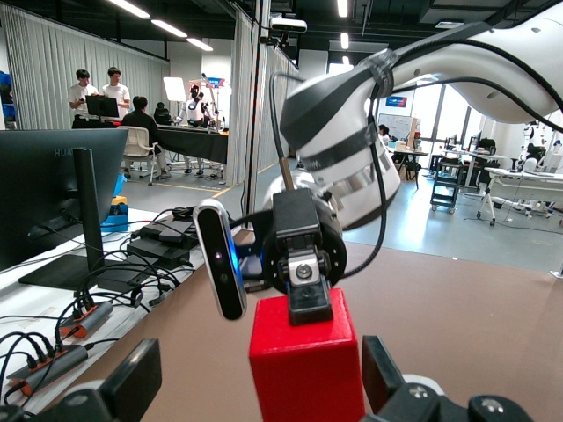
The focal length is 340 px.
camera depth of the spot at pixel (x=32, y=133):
74.2cm
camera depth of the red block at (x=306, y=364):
18.3cm
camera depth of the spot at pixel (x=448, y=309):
90.7cm
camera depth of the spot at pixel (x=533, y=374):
68.3cm
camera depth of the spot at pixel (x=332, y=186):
42.9cm
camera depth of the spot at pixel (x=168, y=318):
76.4cm
